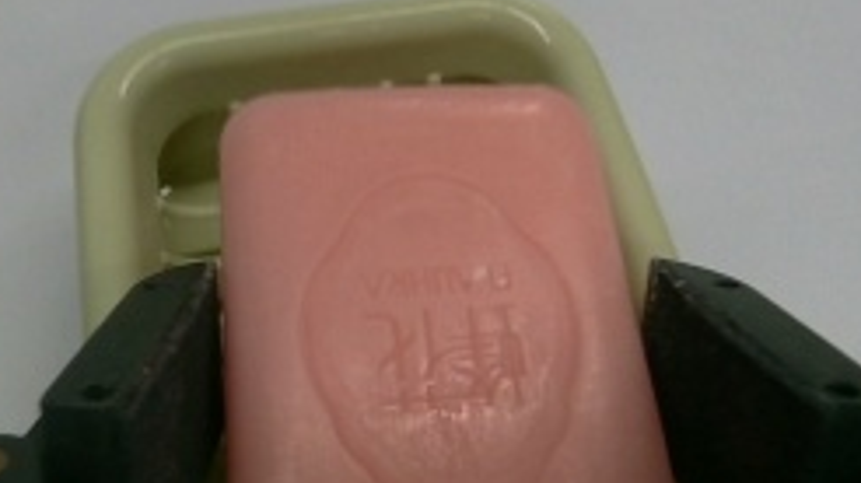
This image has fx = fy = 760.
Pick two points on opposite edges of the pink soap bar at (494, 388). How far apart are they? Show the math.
True span ≈ 4.5 cm
Edge pixels: (230, 395), (650, 385)
Span in the image = √((650 - 230)² + (395 - 385)²) = 420 px
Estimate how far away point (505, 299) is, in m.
0.095
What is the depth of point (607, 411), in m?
0.079
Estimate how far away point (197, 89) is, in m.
0.127
